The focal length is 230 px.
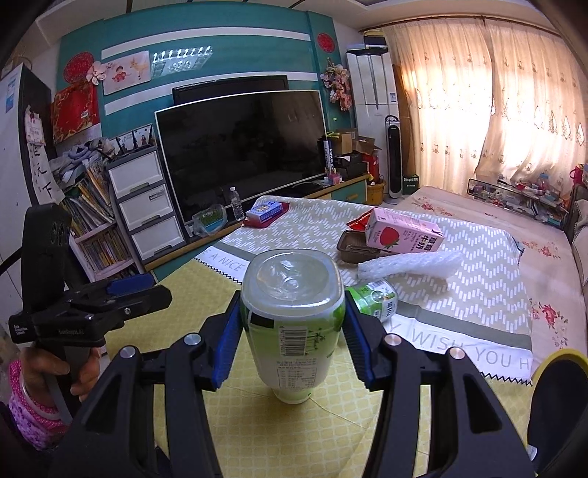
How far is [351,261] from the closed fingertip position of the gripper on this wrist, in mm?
238

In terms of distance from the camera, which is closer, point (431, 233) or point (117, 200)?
point (431, 233)

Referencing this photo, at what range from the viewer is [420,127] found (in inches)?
85.40

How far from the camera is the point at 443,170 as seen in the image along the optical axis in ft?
7.161

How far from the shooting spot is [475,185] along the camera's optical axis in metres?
1.747

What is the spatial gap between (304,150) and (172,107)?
119.1cm

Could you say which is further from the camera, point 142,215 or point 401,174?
point 401,174

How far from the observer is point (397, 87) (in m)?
1.966

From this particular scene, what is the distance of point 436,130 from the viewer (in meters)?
2.028

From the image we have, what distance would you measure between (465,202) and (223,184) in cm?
220.7

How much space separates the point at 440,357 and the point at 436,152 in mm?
2895

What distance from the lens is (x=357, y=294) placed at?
0.225 metres

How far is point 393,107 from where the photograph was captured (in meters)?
2.011

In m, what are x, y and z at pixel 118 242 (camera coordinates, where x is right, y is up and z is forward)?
(-1.156, -0.008, 1.184)

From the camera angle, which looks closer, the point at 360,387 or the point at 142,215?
the point at 360,387

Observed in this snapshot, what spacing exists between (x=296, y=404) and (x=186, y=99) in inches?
70.69

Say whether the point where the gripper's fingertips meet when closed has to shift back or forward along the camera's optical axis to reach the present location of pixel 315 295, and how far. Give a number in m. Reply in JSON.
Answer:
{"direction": "back", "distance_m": 0.032}

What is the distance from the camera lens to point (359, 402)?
0.163m

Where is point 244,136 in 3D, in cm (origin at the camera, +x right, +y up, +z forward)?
(-36.1, 79.4, 156.2)

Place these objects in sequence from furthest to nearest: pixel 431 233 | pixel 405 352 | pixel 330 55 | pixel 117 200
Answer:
1. pixel 330 55
2. pixel 117 200
3. pixel 431 233
4. pixel 405 352

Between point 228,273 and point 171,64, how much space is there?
1.824m

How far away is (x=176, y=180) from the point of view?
1350mm

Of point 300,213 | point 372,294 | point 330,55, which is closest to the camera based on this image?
point 372,294

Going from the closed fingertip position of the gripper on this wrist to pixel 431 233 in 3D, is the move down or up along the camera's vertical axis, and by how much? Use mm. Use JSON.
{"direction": "up", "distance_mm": 48}

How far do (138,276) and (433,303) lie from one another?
1.199ft

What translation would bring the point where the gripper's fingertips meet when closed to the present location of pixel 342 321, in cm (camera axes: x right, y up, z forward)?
(2.3, -0.2, -2.7)

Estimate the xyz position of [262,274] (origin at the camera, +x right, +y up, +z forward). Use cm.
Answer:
(-1.5, -1.7, 10.9)
